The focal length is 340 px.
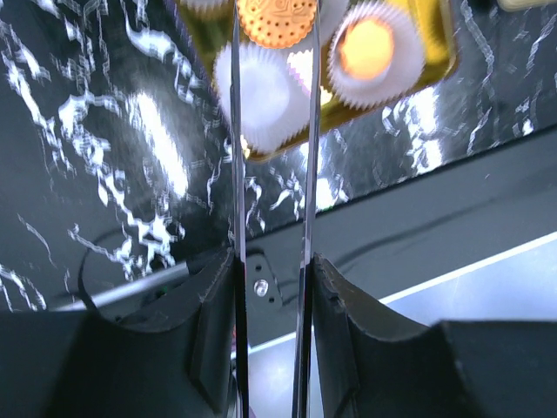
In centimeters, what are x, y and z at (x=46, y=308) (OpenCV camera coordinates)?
(-21.8, 9.0, 31.4)

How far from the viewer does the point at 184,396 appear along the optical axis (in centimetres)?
6.8

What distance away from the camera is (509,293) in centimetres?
40.6

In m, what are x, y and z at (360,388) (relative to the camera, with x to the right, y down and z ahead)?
(0.016, 0.034, 0.065)

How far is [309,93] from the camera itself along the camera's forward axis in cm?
25.0

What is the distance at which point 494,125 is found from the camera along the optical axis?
32.1 centimetres

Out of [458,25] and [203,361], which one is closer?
[203,361]

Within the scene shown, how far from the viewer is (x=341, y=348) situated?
80mm

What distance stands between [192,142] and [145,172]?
0.155 ft

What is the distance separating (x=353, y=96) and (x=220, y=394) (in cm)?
22.1

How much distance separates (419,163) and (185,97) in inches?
8.64

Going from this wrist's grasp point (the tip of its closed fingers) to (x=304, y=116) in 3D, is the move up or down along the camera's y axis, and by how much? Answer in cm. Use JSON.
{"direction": "up", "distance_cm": 9.1}

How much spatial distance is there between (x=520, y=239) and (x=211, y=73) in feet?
1.207

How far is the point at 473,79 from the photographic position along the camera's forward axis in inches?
11.82

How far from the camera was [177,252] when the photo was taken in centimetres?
31.5

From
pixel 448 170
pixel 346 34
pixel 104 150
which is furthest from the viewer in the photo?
pixel 448 170

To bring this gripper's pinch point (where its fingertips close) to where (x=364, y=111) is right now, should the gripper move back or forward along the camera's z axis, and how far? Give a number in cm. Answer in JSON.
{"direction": "forward", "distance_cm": 10.4}

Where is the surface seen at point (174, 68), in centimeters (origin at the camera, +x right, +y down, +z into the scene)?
(-8.0, -10.9, 25.7)

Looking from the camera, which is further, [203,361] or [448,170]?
[448,170]

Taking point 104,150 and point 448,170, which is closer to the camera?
point 104,150

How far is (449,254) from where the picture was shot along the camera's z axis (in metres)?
0.366

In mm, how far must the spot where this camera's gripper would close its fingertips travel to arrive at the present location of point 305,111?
142

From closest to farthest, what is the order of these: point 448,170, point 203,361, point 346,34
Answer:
point 203,361 < point 346,34 < point 448,170

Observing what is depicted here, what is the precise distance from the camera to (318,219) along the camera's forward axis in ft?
1.063

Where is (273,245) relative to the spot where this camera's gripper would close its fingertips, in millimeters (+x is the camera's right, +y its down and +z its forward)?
(-4, 12, 179)

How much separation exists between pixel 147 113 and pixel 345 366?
0.250 metres

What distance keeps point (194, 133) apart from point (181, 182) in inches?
1.71
